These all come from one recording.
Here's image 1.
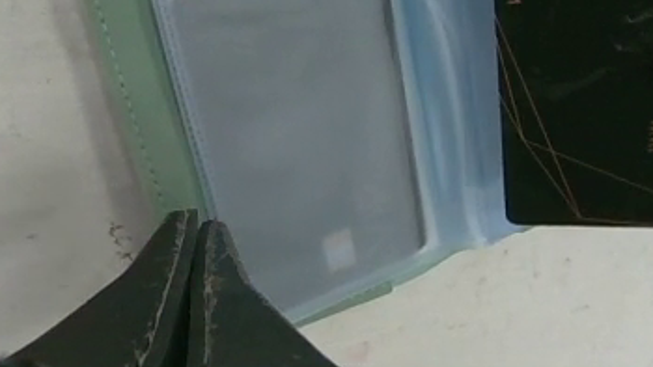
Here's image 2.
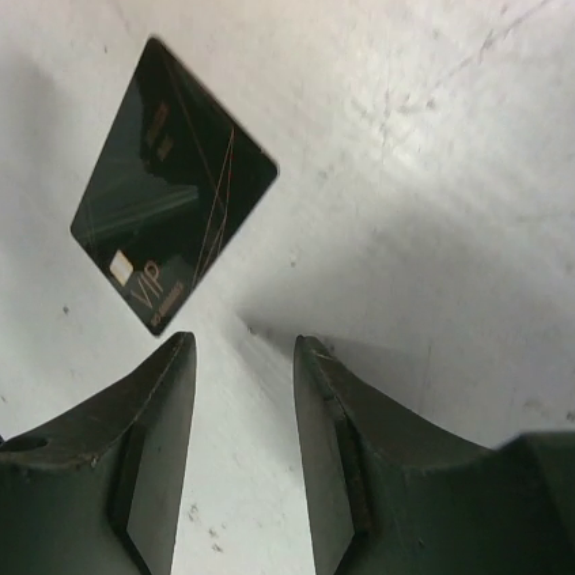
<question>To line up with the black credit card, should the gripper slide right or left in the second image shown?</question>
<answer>left</answer>
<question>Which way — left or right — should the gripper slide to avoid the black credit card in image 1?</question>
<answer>left</answer>
